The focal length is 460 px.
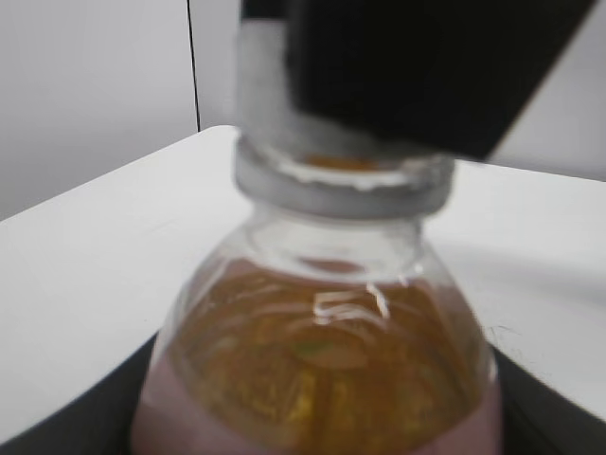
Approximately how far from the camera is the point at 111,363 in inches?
11.48

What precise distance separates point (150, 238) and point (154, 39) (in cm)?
36.0

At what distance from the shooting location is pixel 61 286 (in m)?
0.359

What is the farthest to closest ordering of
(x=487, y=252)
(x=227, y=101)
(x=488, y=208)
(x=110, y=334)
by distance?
(x=227, y=101) > (x=488, y=208) > (x=487, y=252) > (x=110, y=334)

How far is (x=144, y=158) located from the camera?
59.9cm

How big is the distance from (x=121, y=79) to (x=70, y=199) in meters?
0.217

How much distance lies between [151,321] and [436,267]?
22.5cm

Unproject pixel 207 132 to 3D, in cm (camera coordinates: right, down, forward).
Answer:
(-14.3, -12.0, 70.1)

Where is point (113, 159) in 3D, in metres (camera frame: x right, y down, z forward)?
(-0.265, -0.073, 0.654)

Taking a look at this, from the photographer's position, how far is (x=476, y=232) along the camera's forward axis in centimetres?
44.8

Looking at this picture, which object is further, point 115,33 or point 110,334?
point 115,33

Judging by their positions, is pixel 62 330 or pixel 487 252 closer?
pixel 62 330

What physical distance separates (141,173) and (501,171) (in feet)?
1.455

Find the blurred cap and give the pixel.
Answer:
(270, 95)

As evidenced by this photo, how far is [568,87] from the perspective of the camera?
55.5cm

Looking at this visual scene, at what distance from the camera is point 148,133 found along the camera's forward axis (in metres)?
0.693

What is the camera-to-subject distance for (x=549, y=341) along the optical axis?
31.9 centimetres

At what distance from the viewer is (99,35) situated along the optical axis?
1.931 feet
